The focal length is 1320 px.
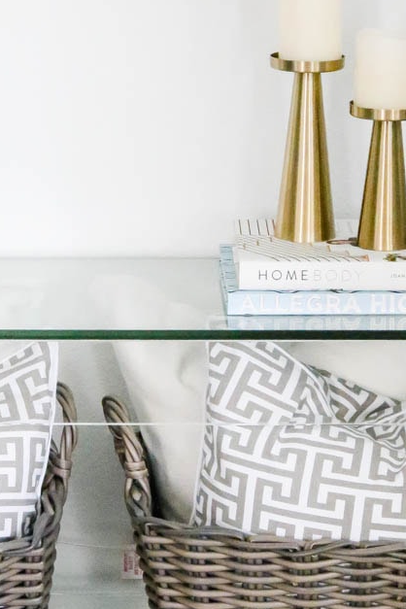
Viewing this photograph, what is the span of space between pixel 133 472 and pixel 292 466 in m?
0.17

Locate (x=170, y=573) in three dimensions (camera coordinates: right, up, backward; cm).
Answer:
(-4, -28, -144)

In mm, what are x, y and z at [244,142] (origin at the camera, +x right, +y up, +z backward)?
(51, 199, -1621)

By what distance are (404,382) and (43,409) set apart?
1.36ft

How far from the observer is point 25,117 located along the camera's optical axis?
159 centimetres

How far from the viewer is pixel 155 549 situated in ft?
4.72

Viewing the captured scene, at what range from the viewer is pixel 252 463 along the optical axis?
1.43 m

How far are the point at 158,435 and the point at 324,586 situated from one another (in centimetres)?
23

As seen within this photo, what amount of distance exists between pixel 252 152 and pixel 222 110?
6 cm

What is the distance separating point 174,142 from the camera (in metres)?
1.62

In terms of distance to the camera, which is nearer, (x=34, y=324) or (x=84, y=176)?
(x=34, y=324)

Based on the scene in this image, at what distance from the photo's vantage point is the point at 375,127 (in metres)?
1.46

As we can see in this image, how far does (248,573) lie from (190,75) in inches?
22.9

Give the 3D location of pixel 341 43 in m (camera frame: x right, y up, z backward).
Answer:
(0.17, 0.31, -1.58)

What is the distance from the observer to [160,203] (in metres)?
1.64

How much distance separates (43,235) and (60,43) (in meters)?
0.24

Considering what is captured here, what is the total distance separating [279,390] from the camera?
57.0 inches

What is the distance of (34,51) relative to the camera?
1568 mm

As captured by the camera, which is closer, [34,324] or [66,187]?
[34,324]

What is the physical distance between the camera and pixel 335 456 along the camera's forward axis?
1.44m
